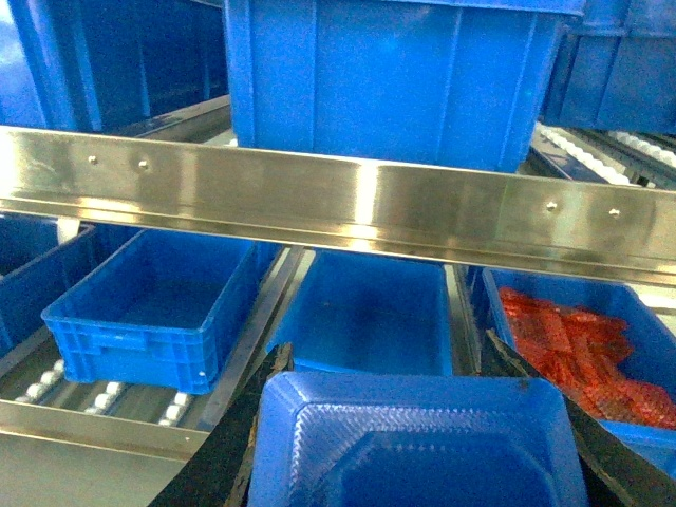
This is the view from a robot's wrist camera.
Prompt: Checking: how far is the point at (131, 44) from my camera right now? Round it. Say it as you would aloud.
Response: Fifty-two centimetres.

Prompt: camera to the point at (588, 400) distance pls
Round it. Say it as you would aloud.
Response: Seventy-nine centimetres.

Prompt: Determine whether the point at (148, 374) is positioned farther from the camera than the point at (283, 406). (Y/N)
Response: Y.

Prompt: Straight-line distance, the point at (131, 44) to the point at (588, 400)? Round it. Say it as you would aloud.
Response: Ninety-three centimetres.

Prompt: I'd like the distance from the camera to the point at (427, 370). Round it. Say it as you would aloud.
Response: Ninety-four centimetres.

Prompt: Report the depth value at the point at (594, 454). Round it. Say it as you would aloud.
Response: Six centimetres.

